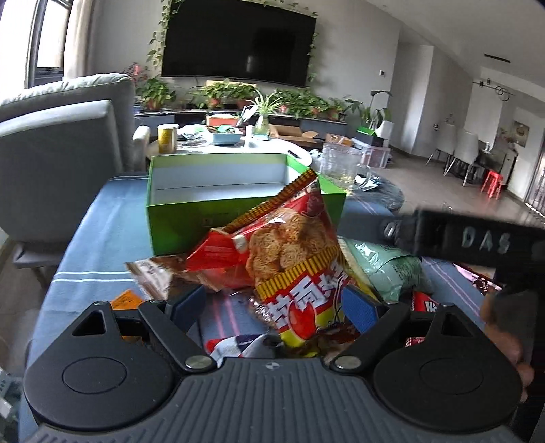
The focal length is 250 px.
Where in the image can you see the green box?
(238, 191)

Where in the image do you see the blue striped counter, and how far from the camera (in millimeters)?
(102,239), 299 millimeters

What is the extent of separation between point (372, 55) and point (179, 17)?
247.6 centimetres

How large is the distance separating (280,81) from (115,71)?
5.782 ft

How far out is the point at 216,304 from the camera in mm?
246

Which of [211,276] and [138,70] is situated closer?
[211,276]

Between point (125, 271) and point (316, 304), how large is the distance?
0.219 m

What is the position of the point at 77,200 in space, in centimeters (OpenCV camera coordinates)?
(-55.6, -8.0, 56.7)

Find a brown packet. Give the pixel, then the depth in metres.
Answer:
[153,273], 0.228 metres

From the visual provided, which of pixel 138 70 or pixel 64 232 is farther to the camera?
pixel 138 70

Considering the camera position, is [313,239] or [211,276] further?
[211,276]

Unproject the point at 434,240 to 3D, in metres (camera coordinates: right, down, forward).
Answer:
(0.063, 0.004, 0.086)

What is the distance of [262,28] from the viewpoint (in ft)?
6.771

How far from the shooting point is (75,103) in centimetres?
42.2

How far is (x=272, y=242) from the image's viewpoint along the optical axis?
0.194 meters

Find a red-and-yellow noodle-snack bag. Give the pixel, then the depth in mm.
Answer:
[293, 245], 184 mm

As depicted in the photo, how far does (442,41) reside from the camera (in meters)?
2.697

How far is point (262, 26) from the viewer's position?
205.3 cm

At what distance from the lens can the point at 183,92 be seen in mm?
2204

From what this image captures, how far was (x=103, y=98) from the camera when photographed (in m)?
0.466

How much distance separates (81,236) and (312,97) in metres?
2.866
